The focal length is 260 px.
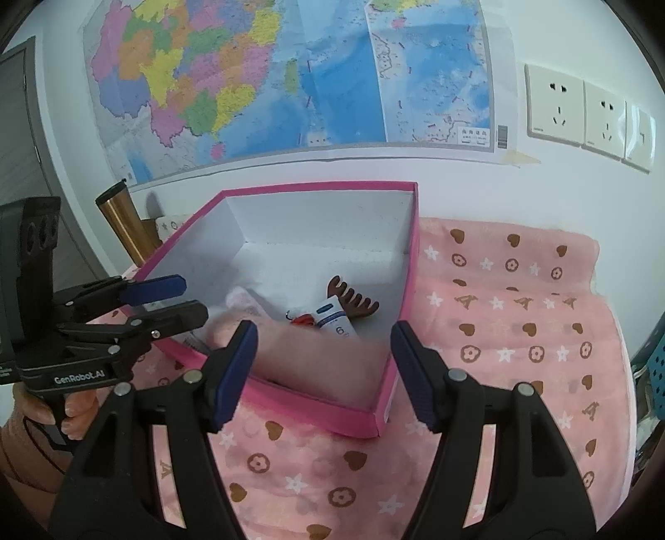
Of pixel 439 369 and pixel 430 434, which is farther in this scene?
pixel 430 434

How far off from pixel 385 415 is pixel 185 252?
1.028 feet

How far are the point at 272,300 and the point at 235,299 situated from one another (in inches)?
2.12

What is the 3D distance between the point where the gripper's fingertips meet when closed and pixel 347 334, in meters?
0.104

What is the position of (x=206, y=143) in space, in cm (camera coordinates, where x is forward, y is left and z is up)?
(37.5, 20.0, 20.3)

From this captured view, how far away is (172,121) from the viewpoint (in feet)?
1.205

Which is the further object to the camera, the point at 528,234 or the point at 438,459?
the point at 528,234

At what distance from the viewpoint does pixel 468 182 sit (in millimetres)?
267

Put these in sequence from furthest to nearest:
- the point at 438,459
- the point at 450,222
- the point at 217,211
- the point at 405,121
the point at 217,211 → the point at 450,222 → the point at 405,121 → the point at 438,459

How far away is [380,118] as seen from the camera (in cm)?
26.2

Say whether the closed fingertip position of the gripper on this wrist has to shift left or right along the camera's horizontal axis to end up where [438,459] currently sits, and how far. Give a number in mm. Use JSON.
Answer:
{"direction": "right", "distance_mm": 26}

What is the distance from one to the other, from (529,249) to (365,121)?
0.868ft

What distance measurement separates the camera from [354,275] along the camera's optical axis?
1.064 feet

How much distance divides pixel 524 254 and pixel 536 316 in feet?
0.283

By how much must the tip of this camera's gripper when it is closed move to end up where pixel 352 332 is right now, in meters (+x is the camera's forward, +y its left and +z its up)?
(0.099, -0.026, -0.029)

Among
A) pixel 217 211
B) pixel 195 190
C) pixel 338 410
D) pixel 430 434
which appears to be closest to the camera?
pixel 338 410

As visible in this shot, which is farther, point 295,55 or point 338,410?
point 295,55

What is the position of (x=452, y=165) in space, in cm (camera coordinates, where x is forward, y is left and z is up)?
(26.4, -15.6, 11.4)

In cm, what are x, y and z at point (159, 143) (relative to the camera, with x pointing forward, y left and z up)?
(41.4, 34.1, 24.5)

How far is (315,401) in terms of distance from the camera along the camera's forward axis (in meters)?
0.118

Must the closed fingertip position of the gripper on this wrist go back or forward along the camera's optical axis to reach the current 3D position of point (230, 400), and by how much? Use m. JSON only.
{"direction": "back", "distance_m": 0.056}

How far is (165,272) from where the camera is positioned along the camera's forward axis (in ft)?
0.955

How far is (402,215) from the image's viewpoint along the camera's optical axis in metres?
0.296

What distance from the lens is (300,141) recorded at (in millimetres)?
320

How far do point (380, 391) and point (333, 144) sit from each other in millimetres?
290

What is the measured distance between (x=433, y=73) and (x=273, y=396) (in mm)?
333

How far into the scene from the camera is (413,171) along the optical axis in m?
0.290
